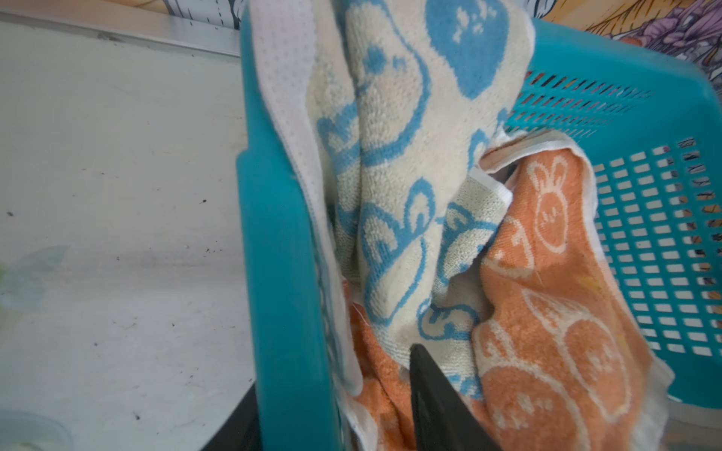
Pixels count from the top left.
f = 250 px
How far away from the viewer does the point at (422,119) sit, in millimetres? 80 millimetres
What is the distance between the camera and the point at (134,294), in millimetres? 135 millimetres
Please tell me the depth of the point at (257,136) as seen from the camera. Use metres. 0.067 metres
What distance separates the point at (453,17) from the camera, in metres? 0.078 metres
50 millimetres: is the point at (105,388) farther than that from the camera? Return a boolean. true
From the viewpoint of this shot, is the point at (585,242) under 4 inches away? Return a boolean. false
